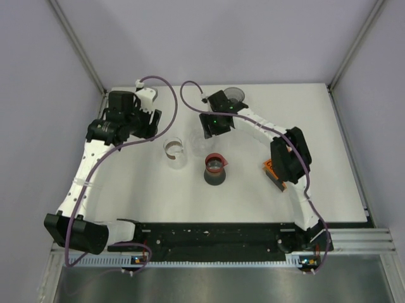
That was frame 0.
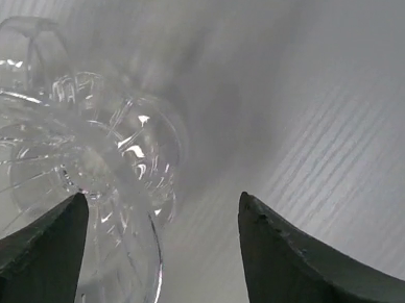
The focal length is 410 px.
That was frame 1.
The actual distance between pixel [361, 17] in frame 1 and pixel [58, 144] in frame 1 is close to 15.2cm.
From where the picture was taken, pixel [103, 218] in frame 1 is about 21.6cm away.
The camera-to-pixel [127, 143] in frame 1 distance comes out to 20.2cm.
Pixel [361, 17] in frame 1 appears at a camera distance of 17.3cm.
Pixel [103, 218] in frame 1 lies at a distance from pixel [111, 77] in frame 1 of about 7.6cm.
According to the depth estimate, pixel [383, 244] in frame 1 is 20.3cm from the camera.
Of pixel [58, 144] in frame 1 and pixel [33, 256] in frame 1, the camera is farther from pixel [58, 144] in frame 1.
